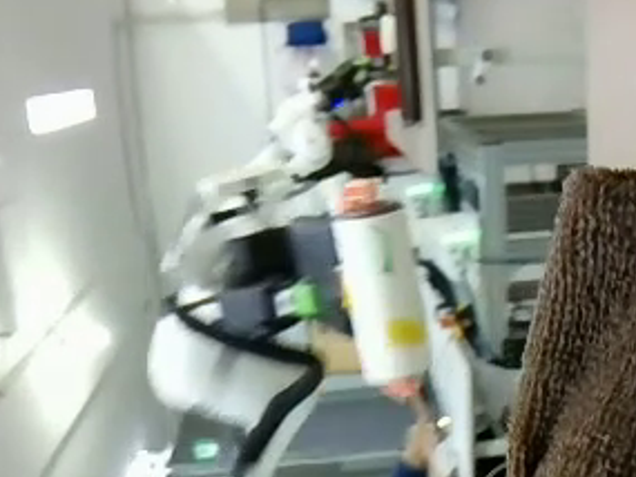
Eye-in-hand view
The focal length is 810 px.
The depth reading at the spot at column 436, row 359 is 2.55 m.
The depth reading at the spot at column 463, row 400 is 2.19 m.
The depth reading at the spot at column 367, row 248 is 0.46 m.
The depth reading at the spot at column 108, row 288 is 4.71 m.
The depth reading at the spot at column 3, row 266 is 3.31 m.
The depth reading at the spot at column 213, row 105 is 5.53 m.
